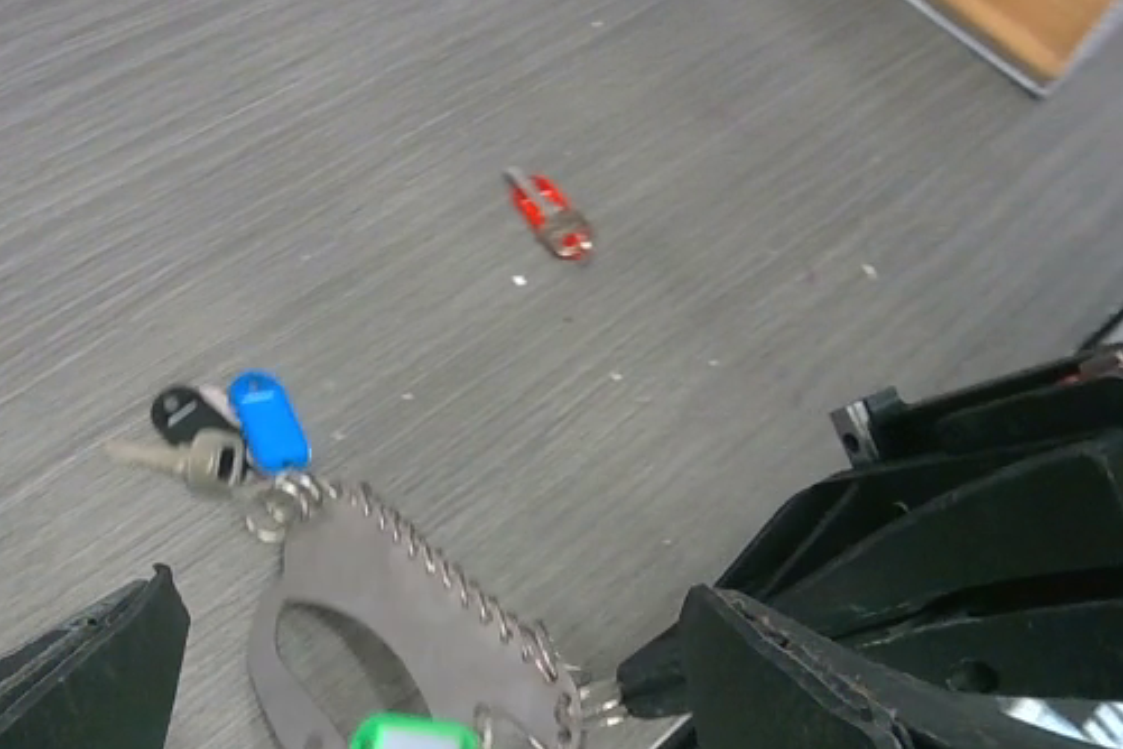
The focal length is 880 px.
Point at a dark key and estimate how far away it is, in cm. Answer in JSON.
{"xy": [182, 413], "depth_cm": 34.7}
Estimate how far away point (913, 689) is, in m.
0.10
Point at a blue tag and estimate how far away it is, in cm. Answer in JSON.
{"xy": [272, 431], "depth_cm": 33.9}
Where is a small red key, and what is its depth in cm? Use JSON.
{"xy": [541, 202], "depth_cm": 41.3}
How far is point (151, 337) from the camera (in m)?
0.36
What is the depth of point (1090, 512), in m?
0.15
